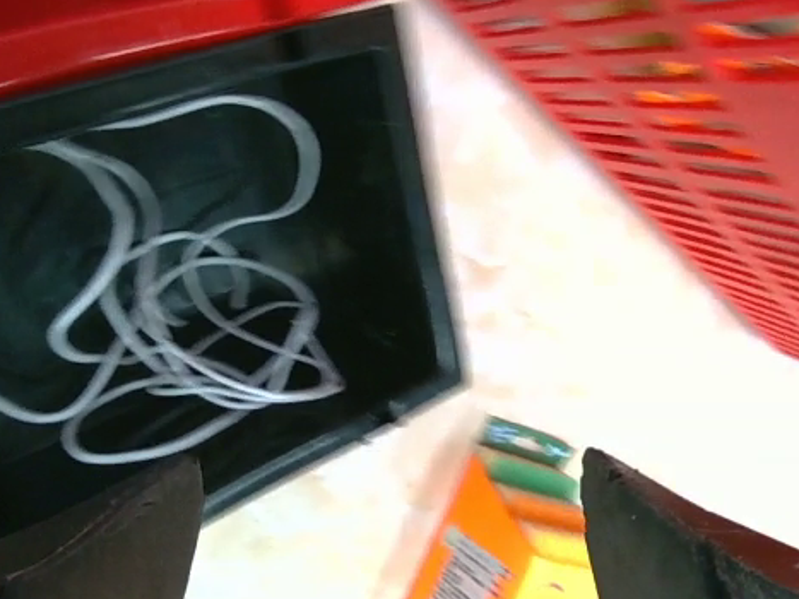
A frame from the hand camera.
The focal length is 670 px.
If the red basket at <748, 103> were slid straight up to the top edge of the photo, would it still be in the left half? no
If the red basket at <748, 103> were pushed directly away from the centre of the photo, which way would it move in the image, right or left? right
